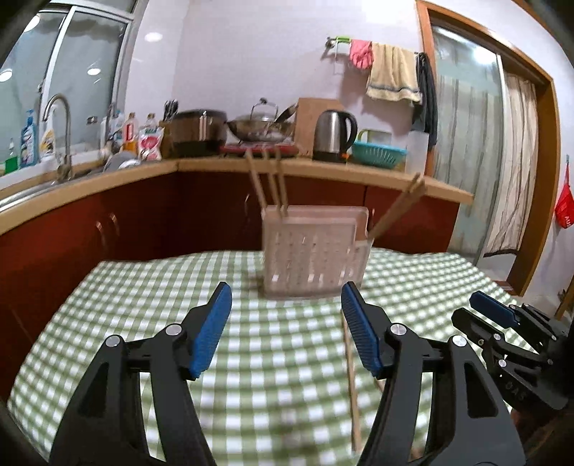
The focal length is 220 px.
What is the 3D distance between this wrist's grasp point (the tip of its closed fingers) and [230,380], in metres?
0.17

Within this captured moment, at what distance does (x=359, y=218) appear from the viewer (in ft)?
1.27

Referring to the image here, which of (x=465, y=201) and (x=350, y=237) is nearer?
(x=350, y=237)

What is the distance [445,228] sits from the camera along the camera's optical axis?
0.65 meters

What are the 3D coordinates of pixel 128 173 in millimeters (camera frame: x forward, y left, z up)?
(550, 503, 184)

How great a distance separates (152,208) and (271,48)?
3.806 ft

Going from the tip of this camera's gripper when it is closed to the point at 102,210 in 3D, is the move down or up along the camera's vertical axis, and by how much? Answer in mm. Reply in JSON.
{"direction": "up", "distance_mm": 95}

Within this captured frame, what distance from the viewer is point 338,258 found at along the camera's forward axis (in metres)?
0.35

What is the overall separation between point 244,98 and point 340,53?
2.139 ft

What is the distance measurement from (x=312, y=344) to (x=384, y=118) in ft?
3.97

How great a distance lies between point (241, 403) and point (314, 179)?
64.6cm

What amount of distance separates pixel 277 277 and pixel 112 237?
0.55 m

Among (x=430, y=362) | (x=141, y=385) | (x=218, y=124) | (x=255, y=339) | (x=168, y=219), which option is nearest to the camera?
(x=430, y=362)

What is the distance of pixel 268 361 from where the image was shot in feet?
0.80

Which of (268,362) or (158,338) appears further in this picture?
(268,362)

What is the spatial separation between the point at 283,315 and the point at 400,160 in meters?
0.90

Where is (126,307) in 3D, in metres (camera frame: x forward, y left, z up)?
(0.288, 0.275, -0.130)

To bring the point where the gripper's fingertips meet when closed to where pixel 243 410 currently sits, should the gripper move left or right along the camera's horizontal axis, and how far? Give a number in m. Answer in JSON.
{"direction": "left", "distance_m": 0.046}

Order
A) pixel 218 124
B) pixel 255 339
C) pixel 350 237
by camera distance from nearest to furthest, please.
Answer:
pixel 255 339 → pixel 350 237 → pixel 218 124

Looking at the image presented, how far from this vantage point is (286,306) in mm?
351

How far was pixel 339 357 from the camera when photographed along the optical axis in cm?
25.2

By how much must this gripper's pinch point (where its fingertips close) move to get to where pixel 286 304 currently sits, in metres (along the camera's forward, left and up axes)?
(0.226, 0.001, -0.086)

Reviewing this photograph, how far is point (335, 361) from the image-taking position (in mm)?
247

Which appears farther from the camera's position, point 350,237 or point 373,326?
point 350,237

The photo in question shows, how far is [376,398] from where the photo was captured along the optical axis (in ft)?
0.61

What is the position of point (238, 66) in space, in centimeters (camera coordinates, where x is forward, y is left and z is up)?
(109.7, 31.4, 105.3)

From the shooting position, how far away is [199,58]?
1112 millimetres
